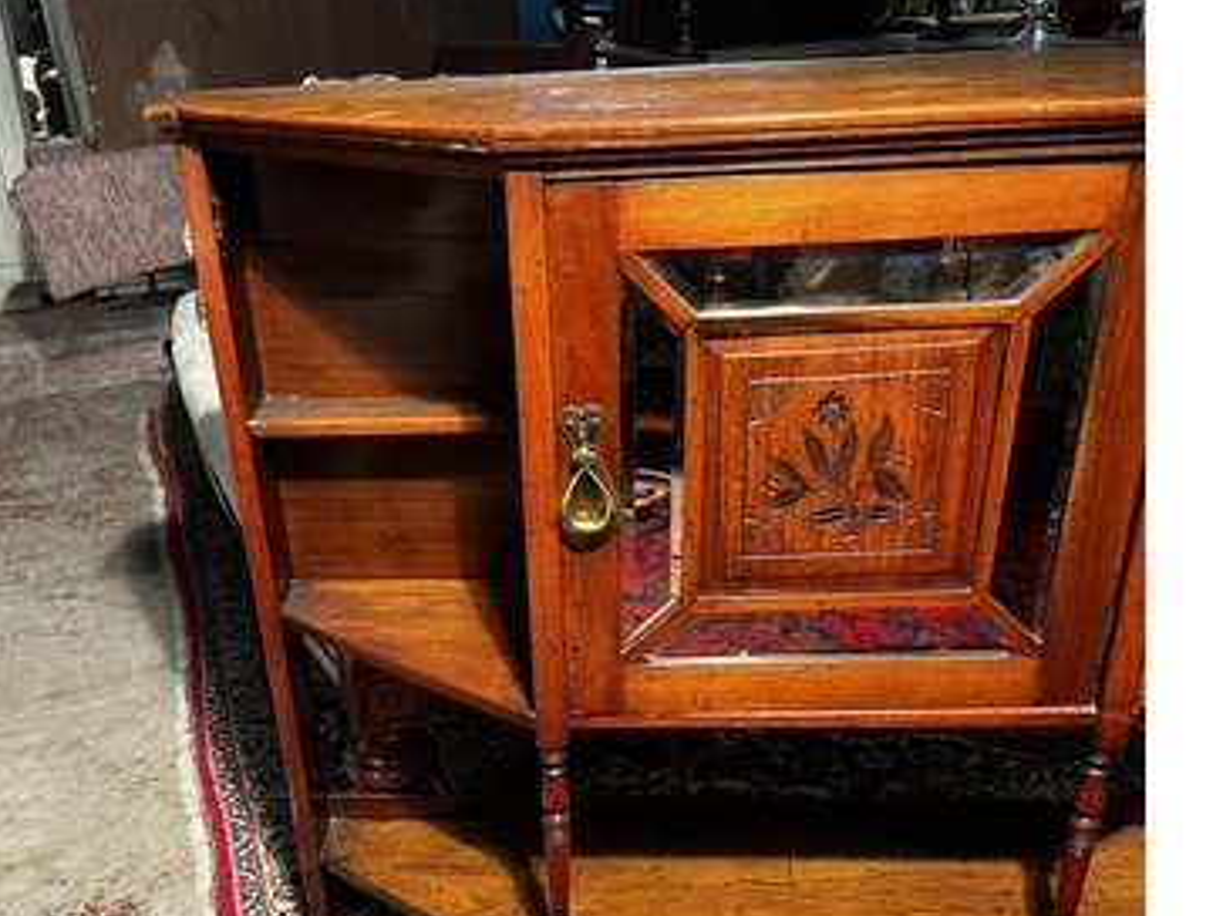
Where along the depth axis is the cabinet door frame at column 860, row 217, counting from the camera? Round it.

5 ft

Report the point-to-point distance between the wooden sideboard at column 705, row 489 and the cabinet door frame at column 860, row 217. Round it.

1 ft

width check, the cabinet door frame at column 860, row 217 vs 3 ft: is it wider

no

